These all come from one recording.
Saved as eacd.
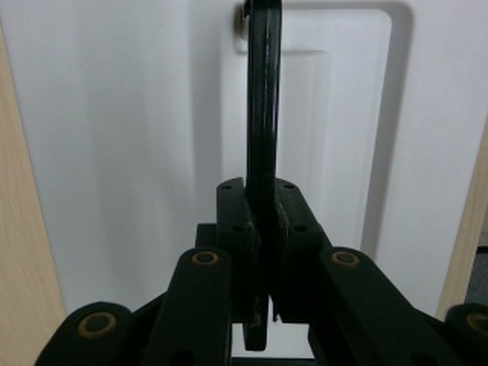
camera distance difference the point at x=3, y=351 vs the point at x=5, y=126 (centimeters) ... 8.8
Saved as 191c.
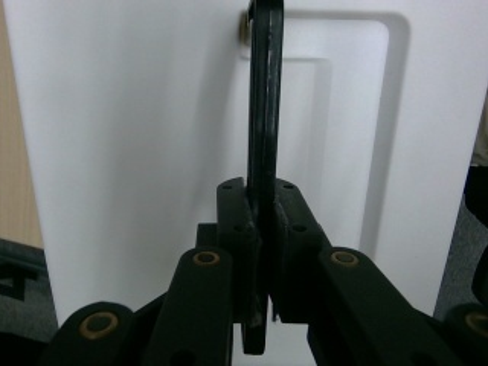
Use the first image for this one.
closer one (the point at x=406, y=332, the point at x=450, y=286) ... point at x=406, y=332
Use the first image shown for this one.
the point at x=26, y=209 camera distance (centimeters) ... 29.4
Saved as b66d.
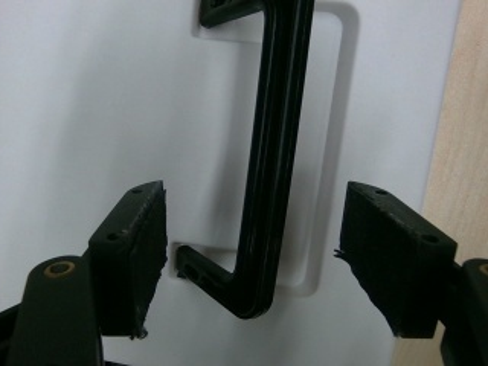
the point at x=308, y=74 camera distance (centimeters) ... 12.9
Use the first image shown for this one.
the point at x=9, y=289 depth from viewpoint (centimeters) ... 32.5
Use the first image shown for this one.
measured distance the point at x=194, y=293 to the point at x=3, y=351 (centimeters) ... 42.5
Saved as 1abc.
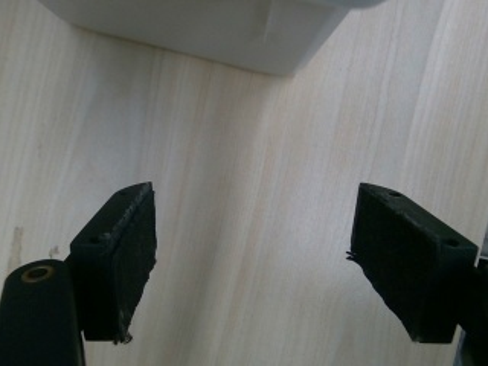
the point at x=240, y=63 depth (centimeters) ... 19.6
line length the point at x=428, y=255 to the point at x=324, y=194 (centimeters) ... 13.9
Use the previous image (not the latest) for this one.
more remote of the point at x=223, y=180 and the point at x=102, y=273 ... point at x=223, y=180
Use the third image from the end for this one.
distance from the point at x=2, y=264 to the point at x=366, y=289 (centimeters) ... 155.0
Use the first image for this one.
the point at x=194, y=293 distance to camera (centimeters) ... 6.4
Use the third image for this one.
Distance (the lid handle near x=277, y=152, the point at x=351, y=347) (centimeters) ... 9.8
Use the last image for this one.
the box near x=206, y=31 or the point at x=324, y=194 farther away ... point at x=324, y=194
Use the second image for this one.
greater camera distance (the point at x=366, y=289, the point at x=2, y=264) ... point at x=2, y=264
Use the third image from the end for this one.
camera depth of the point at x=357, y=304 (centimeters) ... 6.1
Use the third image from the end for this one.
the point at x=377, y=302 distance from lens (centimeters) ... 6.2
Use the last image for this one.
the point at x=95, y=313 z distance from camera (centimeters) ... 7.0
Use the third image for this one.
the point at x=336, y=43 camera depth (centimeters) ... 12.7
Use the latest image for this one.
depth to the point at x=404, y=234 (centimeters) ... 8.1
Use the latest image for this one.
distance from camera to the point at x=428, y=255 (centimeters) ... 7.3
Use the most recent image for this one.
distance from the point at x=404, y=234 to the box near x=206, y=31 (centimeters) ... 13.0
